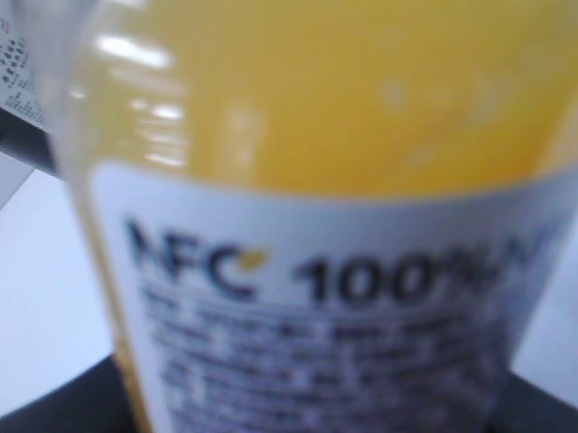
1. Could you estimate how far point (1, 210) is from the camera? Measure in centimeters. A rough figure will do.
46 centimeters
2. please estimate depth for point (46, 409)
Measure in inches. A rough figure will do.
3 inches
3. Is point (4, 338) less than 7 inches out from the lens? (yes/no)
No
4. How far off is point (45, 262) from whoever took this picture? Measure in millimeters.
371 millimeters
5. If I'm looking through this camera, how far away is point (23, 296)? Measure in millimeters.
368 millimeters
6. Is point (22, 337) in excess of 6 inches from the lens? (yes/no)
Yes
